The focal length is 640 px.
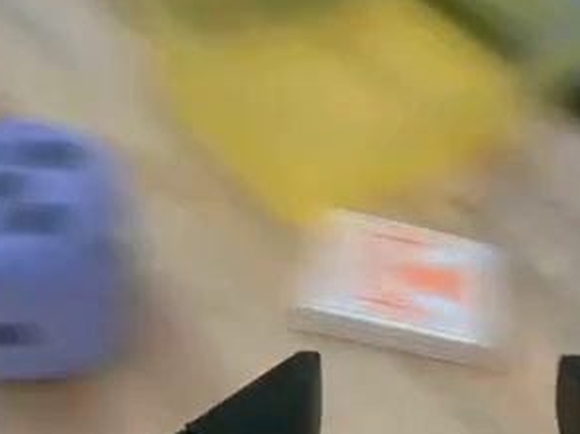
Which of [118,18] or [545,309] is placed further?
[118,18]

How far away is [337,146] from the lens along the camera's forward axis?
0.40m

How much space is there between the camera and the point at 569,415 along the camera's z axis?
94 mm

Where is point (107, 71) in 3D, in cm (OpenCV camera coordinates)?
(-11.2, -9.0, 43.0)

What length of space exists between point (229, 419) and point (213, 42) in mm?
406

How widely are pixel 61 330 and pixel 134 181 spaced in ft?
0.42

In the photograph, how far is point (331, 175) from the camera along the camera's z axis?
368mm

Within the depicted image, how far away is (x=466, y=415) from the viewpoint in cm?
28.4

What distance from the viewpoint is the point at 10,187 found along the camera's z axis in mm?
252

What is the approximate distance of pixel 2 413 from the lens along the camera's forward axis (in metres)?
0.27

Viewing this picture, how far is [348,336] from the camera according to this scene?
30.5 centimetres

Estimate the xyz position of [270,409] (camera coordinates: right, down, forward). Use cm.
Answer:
(-0.2, 2.5, 8.1)

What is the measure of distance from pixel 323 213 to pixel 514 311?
0.374ft

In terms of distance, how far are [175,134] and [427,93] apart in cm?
17.4

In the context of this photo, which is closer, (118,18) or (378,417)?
(378,417)

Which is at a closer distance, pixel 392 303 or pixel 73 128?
pixel 392 303

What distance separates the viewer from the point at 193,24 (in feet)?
1.46

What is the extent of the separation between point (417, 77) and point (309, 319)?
8.99 inches

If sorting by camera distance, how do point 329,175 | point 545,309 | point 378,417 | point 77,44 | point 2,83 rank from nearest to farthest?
point 378,417
point 545,309
point 329,175
point 2,83
point 77,44

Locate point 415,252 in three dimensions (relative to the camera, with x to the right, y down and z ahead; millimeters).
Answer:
(65, 18, 323)

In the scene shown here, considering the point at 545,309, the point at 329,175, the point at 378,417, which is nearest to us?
the point at 378,417

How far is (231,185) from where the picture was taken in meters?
0.37

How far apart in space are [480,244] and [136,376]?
18.1cm
